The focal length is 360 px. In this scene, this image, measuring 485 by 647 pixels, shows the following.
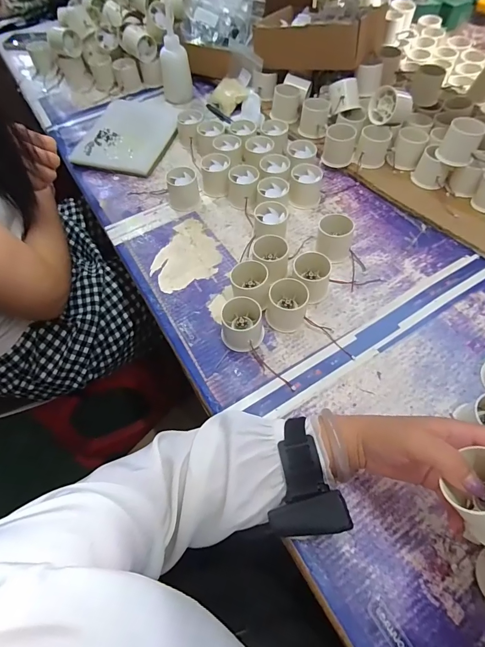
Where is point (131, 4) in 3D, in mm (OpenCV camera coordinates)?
(-241, -693, 777)

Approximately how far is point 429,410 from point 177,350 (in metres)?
0.32

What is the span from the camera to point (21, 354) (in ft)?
1.91

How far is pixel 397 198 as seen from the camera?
0.61 m

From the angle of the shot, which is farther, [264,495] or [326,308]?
[326,308]

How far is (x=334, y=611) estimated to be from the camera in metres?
0.33

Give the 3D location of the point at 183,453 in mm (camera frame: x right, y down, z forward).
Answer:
(-57, 126, 345)

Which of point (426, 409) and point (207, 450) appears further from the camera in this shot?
point (426, 409)

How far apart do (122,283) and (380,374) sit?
1.546 ft

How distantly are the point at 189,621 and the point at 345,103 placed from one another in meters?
0.75

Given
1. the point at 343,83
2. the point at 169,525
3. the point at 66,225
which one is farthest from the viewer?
the point at 66,225

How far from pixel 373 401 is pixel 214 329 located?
0.22m

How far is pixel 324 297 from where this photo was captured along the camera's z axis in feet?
1.67

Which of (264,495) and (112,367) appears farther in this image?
(112,367)

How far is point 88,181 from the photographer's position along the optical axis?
66.2 cm

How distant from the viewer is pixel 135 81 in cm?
81.1

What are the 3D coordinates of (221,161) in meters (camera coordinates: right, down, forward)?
(-0.038, -0.285, 0.629)

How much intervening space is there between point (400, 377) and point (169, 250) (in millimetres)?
384

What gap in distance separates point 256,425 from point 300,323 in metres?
0.18

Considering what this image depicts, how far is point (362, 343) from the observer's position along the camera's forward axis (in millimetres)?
468

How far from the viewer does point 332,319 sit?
0.49 m

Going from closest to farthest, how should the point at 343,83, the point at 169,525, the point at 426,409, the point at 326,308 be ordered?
the point at 169,525 < the point at 426,409 < the point at 326,308 < the point at 343,83

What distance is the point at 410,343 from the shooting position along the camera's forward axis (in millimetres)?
463
